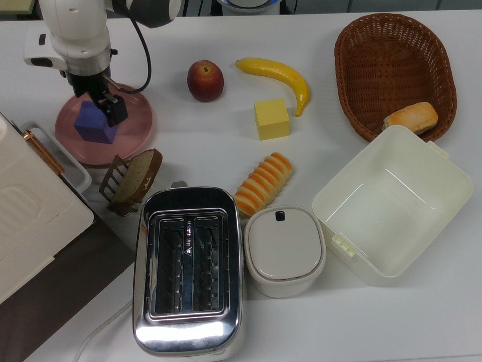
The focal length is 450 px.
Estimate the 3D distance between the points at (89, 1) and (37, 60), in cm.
16.1
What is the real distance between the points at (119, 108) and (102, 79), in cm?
7.0
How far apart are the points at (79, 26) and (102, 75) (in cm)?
14.3
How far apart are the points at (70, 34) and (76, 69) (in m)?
0.09
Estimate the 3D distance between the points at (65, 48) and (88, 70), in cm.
5.3
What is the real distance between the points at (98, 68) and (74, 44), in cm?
6.8
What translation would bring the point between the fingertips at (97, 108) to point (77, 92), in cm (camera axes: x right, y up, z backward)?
-3.3, 3.0, 1.5
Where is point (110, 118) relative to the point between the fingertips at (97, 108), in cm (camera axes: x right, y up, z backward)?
4.5, -2.6, 5.0
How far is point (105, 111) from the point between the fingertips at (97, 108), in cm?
7.4
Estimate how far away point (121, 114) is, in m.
0.84
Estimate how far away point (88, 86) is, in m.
0.77
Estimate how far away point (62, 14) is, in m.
0.60
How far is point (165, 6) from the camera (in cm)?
67.9
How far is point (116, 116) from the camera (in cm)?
82.5
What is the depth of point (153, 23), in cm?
69.8
